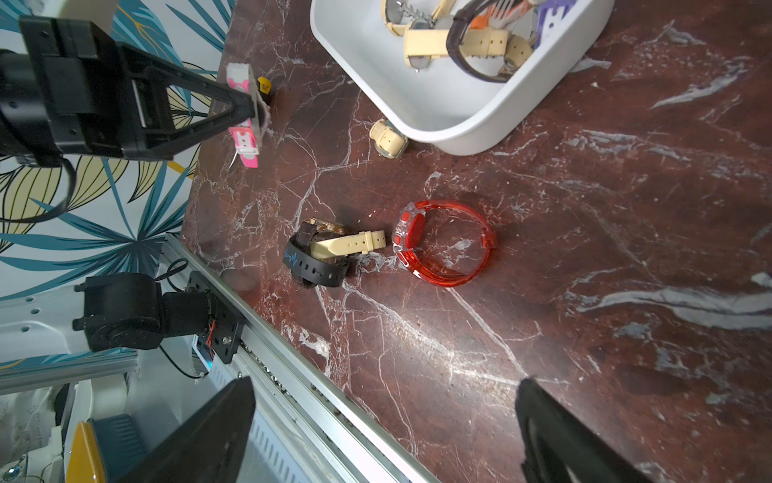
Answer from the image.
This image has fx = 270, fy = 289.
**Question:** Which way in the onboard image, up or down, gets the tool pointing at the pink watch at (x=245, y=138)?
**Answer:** Up

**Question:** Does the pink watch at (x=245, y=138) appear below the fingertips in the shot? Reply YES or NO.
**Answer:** NO

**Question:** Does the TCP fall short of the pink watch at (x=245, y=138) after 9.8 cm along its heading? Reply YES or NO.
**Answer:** YES

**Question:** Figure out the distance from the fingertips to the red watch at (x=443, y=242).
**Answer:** ~15.5 cm

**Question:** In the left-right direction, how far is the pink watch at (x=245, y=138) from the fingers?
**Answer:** Left: 11.2 cm

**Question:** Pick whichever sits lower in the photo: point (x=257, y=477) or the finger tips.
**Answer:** Point (x=257, y=477)

